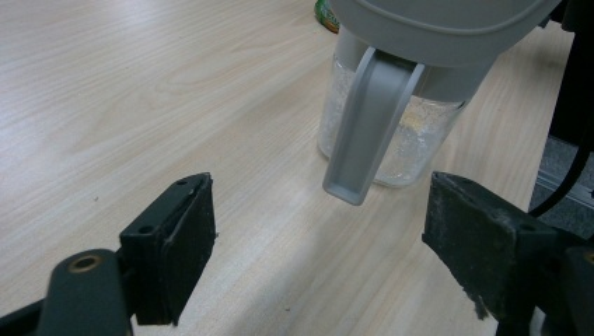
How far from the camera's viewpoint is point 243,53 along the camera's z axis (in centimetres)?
27.5

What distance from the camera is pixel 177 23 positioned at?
0.303 metres

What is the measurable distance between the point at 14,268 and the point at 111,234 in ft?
0.125

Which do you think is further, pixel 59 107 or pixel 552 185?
pixel 552 185

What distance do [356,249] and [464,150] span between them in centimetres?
12.2

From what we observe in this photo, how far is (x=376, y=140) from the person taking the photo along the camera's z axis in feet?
0.416

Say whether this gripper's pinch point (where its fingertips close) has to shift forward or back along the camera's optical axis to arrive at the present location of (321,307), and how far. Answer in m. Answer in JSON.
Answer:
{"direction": "forward", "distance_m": 0.024}

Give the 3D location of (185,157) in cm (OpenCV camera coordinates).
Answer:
(-6.7, -0.6, 18.6)

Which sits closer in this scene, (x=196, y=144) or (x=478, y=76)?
(x=478, y=76)

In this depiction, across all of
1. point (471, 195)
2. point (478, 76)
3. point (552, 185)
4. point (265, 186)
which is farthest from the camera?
point (552, 185)

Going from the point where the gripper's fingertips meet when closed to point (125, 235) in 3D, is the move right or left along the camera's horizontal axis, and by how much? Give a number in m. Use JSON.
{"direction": "left", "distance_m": 0.047}

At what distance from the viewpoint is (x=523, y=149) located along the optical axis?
0.747ft

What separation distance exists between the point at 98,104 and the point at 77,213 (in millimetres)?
91

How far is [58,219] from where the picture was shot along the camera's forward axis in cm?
15.0

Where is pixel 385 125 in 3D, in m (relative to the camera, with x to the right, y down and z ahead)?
(0.036, -0.017, 0.122)

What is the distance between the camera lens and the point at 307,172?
0.619ft

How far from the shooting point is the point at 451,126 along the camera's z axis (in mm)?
159

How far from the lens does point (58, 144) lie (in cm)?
18.1

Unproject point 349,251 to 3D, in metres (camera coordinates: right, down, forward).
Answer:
(0.028, 0.043, 0.157)

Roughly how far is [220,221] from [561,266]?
0.447 feet

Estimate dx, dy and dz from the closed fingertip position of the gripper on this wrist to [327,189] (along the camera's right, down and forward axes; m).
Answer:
(0.005, 0.004, 0.038)

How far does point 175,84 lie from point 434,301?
22.3 cm

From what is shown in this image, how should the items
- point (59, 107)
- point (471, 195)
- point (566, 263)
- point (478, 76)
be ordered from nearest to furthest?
point (566, 263) → point (471, 195) → point (478, 76) → point (59, 107)

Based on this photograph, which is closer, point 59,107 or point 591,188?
point 59,107

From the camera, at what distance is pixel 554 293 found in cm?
6.2

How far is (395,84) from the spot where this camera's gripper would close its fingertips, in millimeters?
47

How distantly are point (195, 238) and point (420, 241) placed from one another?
0.128 meters
